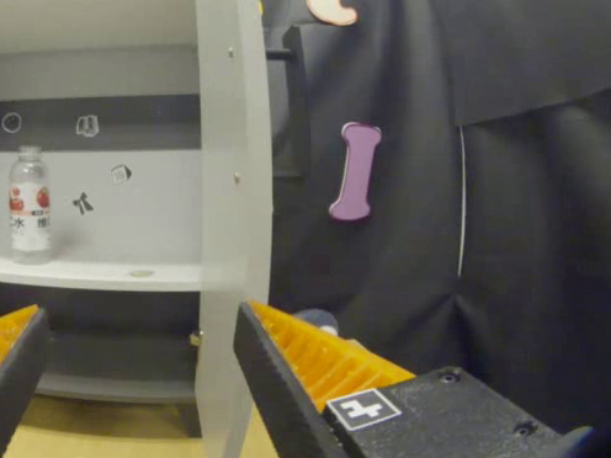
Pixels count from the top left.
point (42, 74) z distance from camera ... 0.590 m
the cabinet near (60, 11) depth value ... 0.413 m
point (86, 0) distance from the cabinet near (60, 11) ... 0.059 m
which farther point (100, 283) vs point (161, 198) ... point (161, 198)
